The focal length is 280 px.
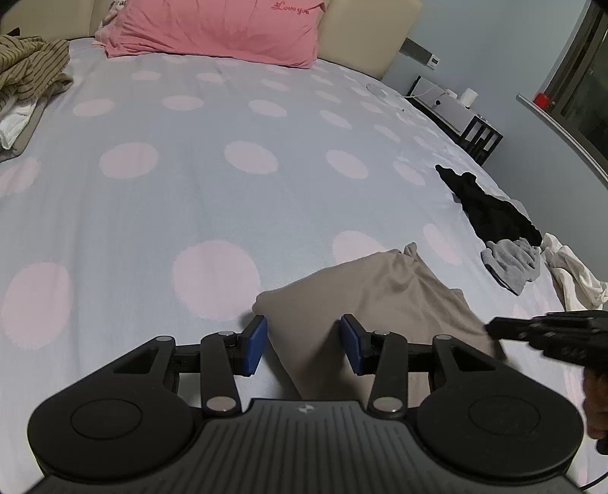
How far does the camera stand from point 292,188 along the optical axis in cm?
31.4

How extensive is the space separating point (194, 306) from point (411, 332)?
159 mm

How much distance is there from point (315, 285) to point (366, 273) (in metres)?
0.040

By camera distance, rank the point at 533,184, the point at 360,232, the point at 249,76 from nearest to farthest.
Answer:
the point at 360,232, the point at 249,76, the point at 533,184

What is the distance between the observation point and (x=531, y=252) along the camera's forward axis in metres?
0.399

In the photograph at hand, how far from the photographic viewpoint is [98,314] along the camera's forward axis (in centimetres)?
14.9

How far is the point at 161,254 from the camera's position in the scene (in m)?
0.199

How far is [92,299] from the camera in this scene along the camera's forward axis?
15.3 cm

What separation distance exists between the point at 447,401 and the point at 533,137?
5.768ft

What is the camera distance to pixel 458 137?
1214 millimetres

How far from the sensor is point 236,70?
57.2 cm

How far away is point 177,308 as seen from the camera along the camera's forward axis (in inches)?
7.00

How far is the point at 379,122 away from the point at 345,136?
0.735ft

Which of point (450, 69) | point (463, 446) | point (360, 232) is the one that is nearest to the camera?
point (463, 446)

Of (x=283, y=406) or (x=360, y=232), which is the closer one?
(x=283, y=406)

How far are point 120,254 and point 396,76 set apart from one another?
1.658 m

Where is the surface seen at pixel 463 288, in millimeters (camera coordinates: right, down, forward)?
(194, 42, 309)

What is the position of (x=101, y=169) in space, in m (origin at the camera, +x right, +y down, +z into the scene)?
(-0.214, -0.088, 0.229)

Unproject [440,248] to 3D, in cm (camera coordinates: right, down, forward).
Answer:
(18.1, -0.8, 34.8)

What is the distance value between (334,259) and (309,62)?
2.778 ft

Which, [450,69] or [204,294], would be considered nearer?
[204,294]

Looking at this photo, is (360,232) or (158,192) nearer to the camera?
(158,192)

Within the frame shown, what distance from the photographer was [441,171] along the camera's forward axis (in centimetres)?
55.0
